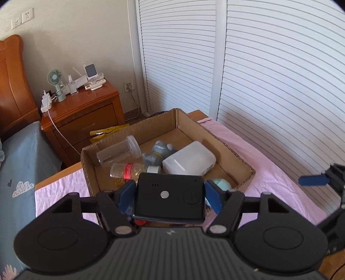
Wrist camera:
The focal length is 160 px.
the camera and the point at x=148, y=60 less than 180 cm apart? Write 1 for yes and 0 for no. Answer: 1
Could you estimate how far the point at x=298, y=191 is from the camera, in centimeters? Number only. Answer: 27.0
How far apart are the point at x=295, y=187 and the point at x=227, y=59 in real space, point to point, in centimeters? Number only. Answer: 48.6
